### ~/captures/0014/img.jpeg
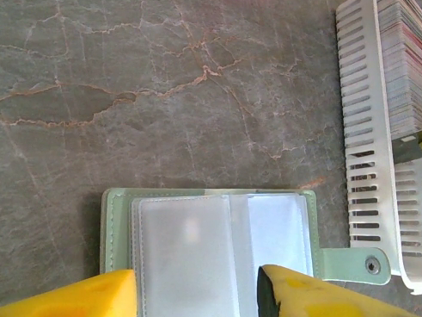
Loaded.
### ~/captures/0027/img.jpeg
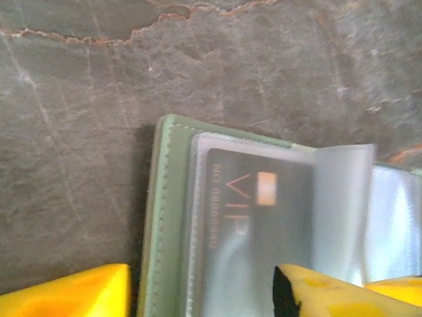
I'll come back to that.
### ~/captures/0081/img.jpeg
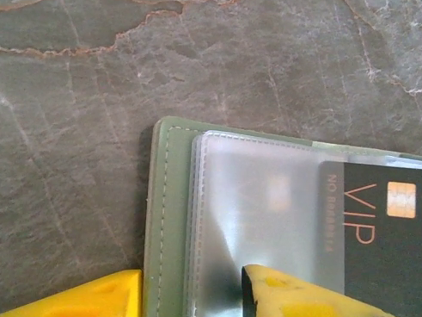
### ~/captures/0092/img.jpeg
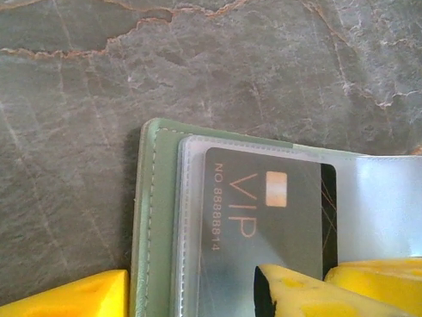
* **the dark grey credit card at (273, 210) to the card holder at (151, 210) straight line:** 39 mm
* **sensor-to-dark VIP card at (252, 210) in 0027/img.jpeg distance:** 113 mm
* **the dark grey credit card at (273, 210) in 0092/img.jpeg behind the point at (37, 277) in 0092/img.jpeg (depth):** 27 mm
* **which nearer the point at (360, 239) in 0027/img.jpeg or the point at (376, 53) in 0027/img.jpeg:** The point at (360, 239) in 0027/img.jpeg
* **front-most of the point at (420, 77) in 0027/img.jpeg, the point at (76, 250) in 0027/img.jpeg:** The point at (76, 250) in 0027/img.jpeg
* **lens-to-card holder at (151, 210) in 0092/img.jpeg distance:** 93 mm
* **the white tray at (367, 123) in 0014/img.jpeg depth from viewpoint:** 286 mm
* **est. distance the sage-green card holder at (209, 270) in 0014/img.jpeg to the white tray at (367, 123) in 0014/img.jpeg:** 200 mm
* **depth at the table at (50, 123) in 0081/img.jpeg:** 86 mm
